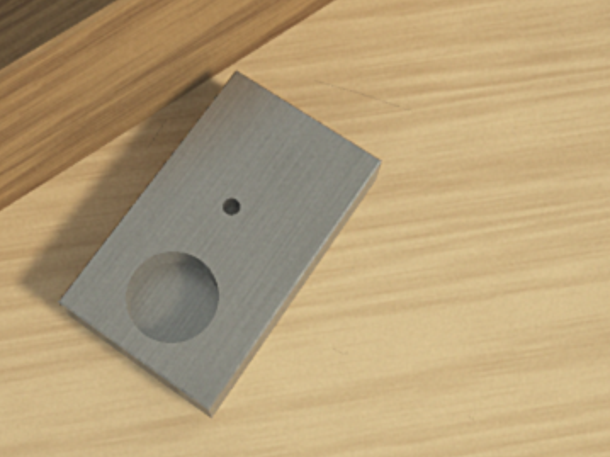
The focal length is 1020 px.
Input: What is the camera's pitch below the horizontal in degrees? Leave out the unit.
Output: 73
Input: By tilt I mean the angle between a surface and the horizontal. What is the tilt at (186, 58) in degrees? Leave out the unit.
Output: 90
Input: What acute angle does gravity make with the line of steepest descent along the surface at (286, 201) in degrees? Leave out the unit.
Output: 90
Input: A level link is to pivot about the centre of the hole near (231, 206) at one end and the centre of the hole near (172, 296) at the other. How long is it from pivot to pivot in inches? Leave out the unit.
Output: 1
